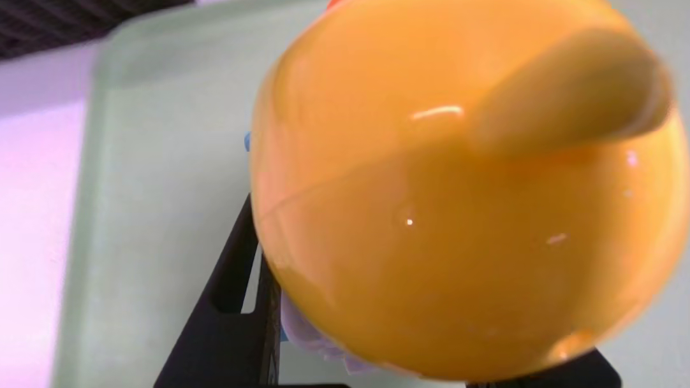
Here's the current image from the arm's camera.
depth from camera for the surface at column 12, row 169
Looks like 9.6 inches.
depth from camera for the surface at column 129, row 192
Looks like 8.8 inches.
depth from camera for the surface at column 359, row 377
Looks like 6.9 inches.
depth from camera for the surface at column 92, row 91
Looks like 10.0 inches.
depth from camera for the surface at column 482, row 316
Looks like 2.9 inches.
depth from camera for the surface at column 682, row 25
Looks like 8.4 inches.
